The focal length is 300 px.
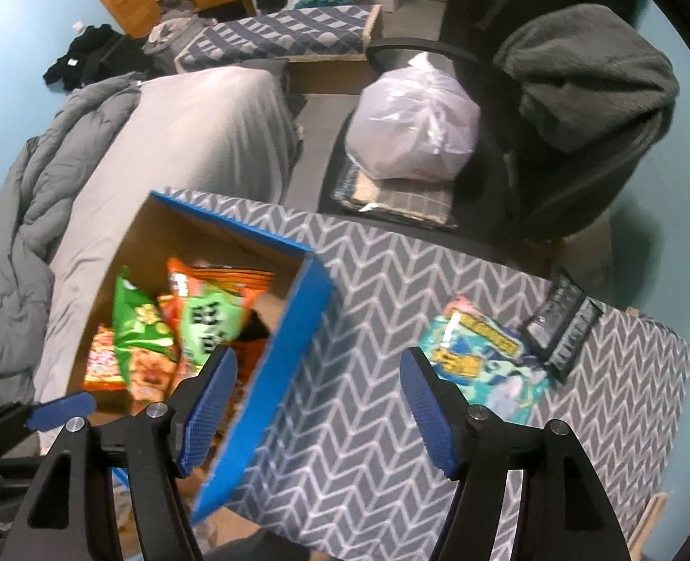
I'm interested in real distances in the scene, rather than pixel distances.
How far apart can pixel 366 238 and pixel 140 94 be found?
1.428 m

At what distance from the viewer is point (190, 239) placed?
370mm

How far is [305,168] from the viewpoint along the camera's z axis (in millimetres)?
1238

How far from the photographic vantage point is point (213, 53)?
3.721 feet

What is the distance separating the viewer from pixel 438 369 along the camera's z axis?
0.273m

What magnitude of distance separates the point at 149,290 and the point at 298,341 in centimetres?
22.0

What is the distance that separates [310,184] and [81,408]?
118.9 cm

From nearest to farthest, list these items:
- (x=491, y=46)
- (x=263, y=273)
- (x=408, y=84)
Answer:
(x=263, y=273) < (x=408, y=84) < (x=491, y=46)

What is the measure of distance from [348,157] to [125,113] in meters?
1.105

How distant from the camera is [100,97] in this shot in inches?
31.56

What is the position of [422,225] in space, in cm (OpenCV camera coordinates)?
(14.6, -10.2, 54.0)

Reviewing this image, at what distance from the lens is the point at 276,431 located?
29.6 centimetres

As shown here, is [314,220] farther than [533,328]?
Yes

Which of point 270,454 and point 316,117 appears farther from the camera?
point 316,117

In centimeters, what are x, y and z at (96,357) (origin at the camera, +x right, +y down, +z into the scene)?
(-24.7, 8.0, 21.7)

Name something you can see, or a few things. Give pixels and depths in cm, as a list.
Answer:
- patterned table (378, 312): 32.1 cm
- teal packet (485, 356): 27.1 cm
- dark packet (560, 324): 26.0 cm

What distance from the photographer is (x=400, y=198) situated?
55.1 centimetres

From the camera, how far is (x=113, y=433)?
0.058 meters
